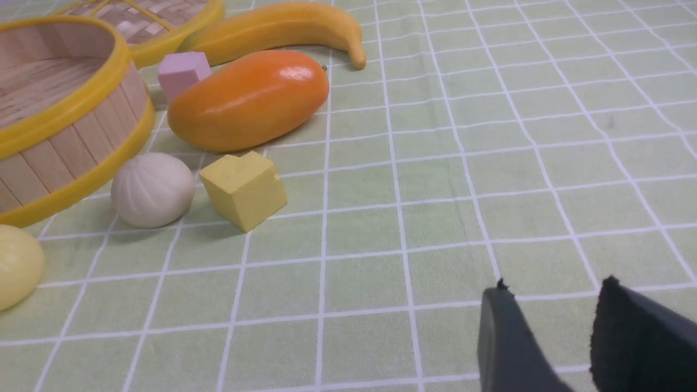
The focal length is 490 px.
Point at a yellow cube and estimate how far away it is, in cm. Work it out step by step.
Pixel: (240, 180)
Edges: (225, 155), (264, 219)
Size in pixels = √((264 − 225)² + (219 − 155)²) = 75 px
True size ≈ 4.7 cm
Depth = focal length × true size / size in pixels = 490 × 4.7 / 75 = 30.7 cm
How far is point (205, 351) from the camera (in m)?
0.253
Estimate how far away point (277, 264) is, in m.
0.289
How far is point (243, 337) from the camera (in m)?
0.256
